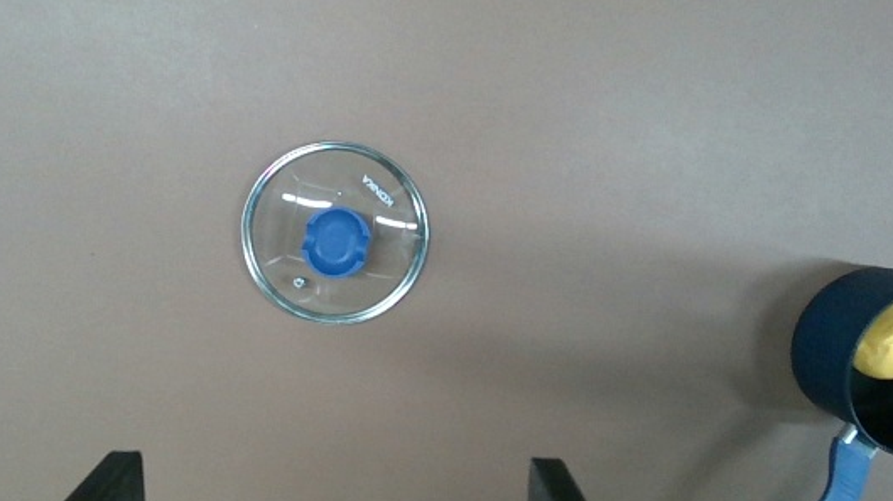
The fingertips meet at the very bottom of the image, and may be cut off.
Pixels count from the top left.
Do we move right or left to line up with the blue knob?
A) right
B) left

B

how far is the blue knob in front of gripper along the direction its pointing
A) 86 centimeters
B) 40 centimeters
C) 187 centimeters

B

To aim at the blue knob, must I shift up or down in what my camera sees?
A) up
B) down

A

